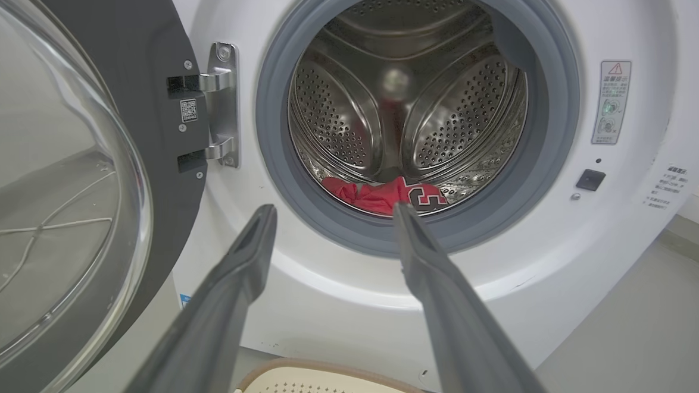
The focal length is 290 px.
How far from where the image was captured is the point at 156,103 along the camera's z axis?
242 mm

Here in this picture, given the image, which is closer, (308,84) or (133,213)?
(133,213)

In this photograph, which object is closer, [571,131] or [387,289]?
[571,131]

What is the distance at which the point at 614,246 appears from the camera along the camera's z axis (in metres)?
0.335

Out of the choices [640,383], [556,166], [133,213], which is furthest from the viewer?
[640,383]

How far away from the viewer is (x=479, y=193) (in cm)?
41.1

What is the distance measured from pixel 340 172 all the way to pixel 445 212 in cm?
38.1

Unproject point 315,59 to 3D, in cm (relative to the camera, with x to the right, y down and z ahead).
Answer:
(-7.7, -30.7, 65.4)

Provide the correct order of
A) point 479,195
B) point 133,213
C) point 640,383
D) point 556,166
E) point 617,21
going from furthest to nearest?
1. point 640,383
2. point 479,195
3. point 556,166
4. point 617,21
5. point 133,213

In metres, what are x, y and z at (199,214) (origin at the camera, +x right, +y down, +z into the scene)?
(-0.203, 0.025, 0.391)

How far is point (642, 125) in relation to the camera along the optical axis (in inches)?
11.08

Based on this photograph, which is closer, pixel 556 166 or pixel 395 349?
pixel 556 166

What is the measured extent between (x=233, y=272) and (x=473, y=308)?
6.0 centimetres

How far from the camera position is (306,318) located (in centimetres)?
47.1

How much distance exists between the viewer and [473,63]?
24.58 inches

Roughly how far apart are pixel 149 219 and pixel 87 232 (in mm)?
110

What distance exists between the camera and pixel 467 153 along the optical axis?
71.6 cm

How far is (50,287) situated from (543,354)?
61.0 cm

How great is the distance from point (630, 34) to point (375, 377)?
48.6 cm

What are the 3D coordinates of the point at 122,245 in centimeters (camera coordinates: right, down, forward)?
(-16.9, 3.7, 21.1)

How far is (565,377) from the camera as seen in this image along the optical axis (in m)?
0.638

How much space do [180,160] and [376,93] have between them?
485 mm

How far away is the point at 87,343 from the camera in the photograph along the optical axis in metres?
0.193
